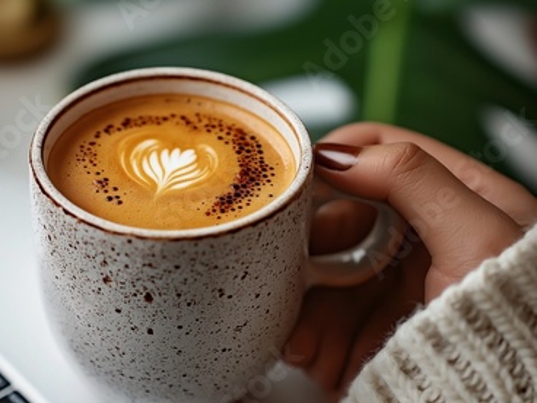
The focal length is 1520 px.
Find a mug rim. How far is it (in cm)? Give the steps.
Position in the image: (181, 76)
Edges: (29, 152), (310, 149)
Apparent span = sqrt((310 - 29)^2 + (152 - 149)^2) = 281 px
Real span: about 8.5 cm
Distance = focal length * real span / apparent span = 1520 * 8.5 / 281 = 46.0 cm
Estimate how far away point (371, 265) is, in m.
0.499
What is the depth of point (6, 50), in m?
0.643
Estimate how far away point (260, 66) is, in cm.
62.4
